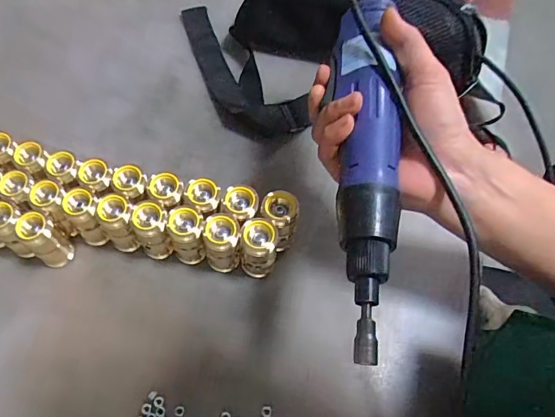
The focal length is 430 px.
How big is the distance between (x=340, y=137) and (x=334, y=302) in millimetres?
158

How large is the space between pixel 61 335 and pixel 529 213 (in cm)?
36.9

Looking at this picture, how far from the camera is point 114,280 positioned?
377 mm

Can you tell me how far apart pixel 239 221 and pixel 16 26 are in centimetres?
40.0

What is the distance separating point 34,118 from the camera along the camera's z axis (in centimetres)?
45.4

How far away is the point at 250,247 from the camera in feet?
1.147

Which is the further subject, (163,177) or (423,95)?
(163,177)

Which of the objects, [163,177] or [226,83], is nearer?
[163,177]

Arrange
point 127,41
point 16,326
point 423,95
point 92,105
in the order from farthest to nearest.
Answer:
point 127,41 > point 92,105 > point 16,326 > point 423,95

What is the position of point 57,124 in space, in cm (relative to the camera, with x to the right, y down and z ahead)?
(-24.5, -9.3, 45.5)

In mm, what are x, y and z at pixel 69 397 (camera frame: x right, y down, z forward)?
(-175, 158, 328)

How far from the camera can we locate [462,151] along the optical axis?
0.958 ft

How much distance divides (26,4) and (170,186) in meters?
0.360

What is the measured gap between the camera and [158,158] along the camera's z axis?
17.72 inches

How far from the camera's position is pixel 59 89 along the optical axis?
47.0cm

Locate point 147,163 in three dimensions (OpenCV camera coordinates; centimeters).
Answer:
(-14.0, -4.8, 44.8)

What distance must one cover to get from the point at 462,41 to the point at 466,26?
0.015 metres

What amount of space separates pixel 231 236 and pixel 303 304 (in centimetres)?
8.9

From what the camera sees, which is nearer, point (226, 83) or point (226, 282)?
point (226, 282)

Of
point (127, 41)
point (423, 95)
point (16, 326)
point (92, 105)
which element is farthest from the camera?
point (127, 41)

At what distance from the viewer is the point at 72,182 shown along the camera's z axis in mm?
372

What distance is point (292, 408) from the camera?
0.343 m

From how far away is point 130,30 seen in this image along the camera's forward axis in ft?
1.716
